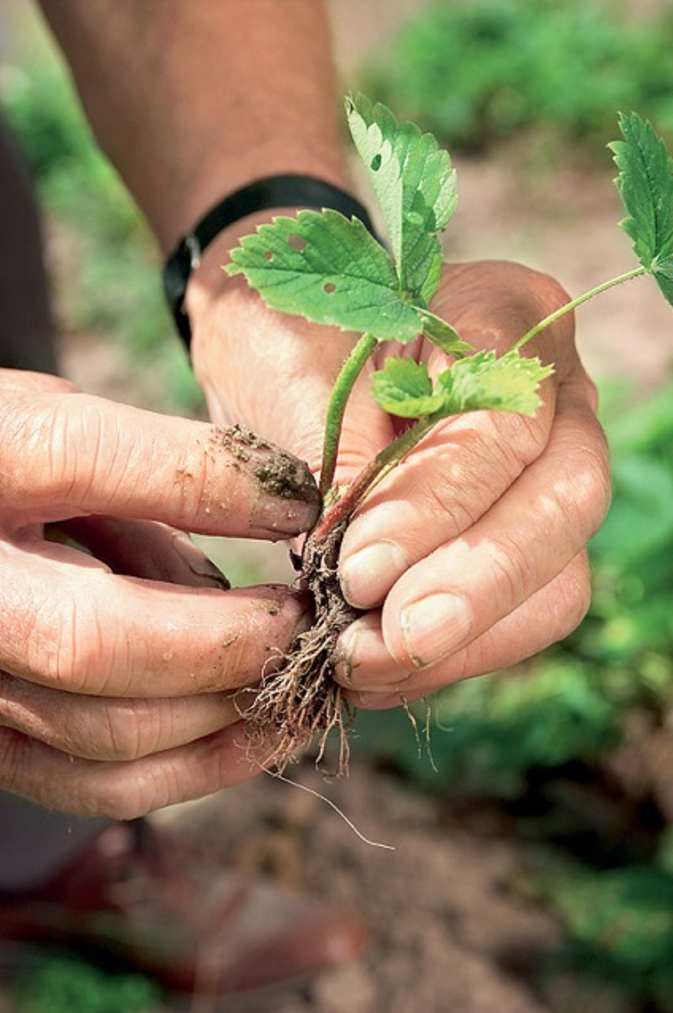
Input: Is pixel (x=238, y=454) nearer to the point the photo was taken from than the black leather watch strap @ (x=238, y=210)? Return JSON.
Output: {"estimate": true}
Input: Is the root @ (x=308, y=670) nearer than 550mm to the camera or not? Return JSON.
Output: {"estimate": true}
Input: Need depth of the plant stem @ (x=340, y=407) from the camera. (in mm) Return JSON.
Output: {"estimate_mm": 381}
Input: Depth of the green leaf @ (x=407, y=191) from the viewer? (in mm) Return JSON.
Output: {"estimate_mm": 365}
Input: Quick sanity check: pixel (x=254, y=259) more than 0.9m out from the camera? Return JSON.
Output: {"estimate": false}
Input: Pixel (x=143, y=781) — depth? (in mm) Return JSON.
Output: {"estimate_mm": 405}
